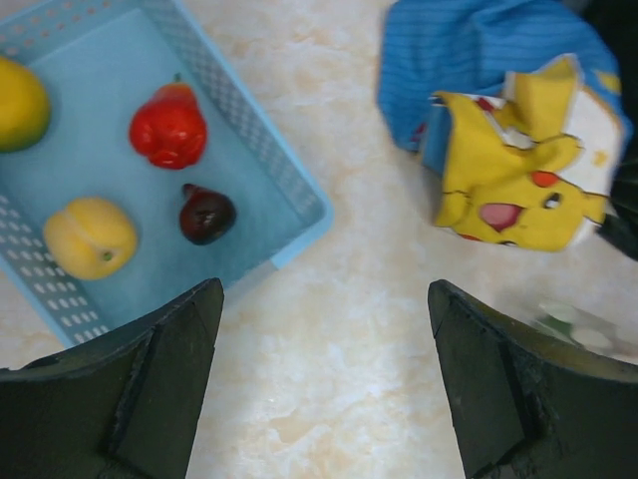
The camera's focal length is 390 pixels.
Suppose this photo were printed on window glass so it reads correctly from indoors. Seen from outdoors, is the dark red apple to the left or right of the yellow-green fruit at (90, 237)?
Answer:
left
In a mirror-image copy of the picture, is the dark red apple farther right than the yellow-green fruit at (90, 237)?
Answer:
no
